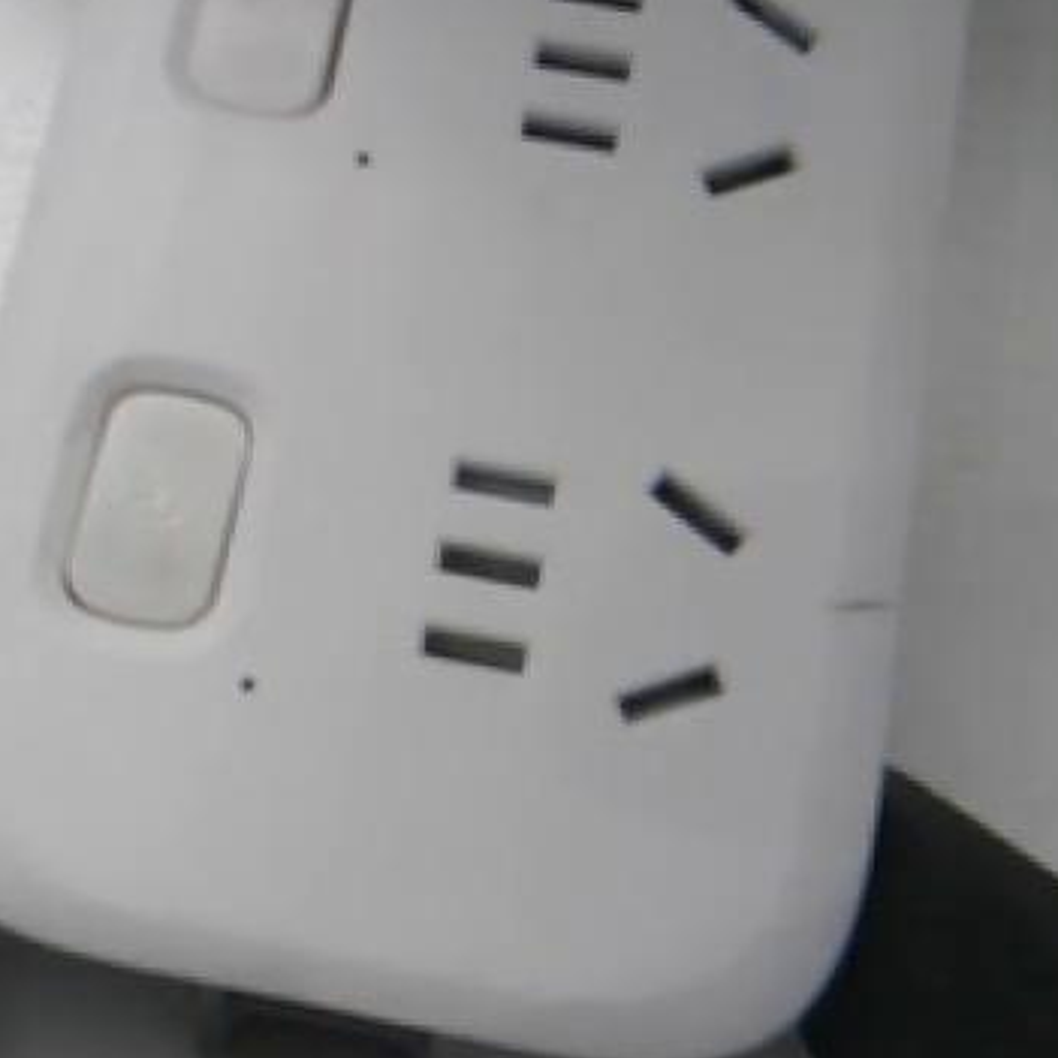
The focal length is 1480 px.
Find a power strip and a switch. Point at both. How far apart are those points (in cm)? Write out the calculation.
Power strip: pixel (408, 628), depth ≈ 9.5 cm
Switch: pixel (266, 31), depth ≈ 10.8 cm
Gap across the image ≈ 4.3 cm
Depth gap = 10.8 - 9.5 = 1.3 cm
Straight-line distance = √(gap across the image² + depth gap²) = √(4.3² + 1.3²) = 4.5 cm
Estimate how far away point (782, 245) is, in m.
0.102
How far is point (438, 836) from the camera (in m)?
0.091
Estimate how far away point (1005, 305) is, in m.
0.149
